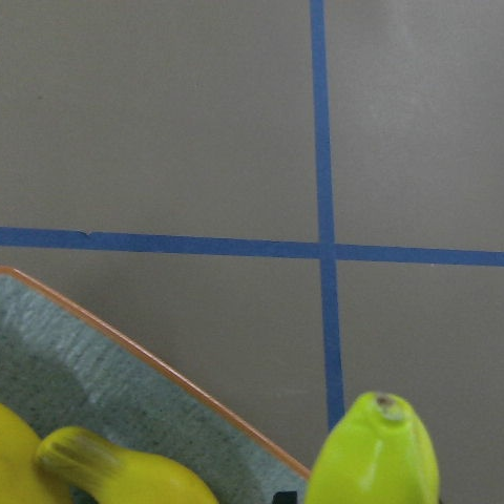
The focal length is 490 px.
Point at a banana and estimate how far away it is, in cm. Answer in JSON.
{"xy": [376, 459], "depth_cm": 15.4}
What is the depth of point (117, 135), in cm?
28.1
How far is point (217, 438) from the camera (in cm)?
22.5
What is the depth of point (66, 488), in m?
0.199
